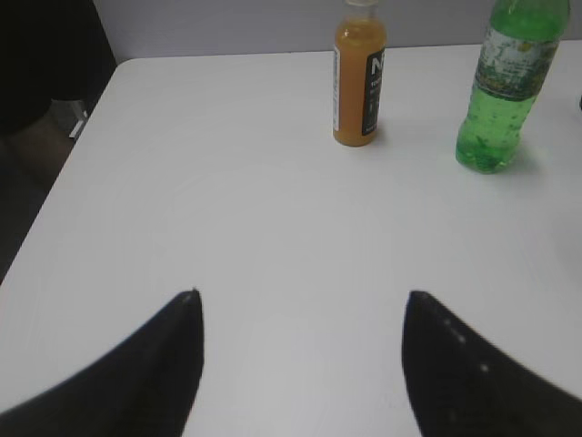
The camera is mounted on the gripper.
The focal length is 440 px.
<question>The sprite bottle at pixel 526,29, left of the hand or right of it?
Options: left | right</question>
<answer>right</answer>
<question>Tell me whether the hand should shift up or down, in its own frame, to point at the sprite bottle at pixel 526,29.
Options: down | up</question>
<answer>up</answer>
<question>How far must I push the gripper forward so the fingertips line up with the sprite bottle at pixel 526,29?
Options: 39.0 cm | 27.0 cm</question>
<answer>27.0 cm</answer>
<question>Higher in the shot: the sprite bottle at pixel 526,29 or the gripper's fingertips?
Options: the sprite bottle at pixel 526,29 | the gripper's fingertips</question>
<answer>the sprite bottle at pixel 526,29</answer>
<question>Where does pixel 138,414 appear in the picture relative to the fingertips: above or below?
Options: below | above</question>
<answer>below</answer>
